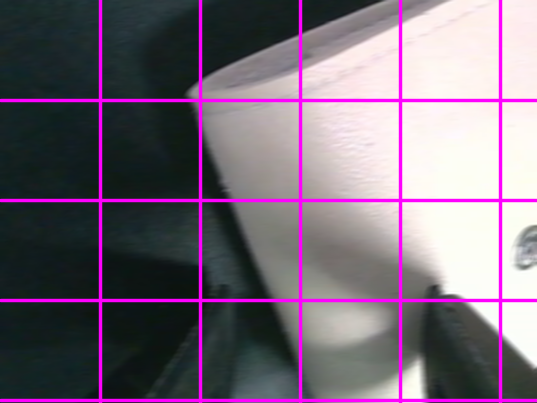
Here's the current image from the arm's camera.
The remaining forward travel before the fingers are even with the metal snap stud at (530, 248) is 0.6 inches.
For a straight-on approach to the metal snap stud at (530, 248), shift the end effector 1.6 inches to the right and 0.2 inches up.
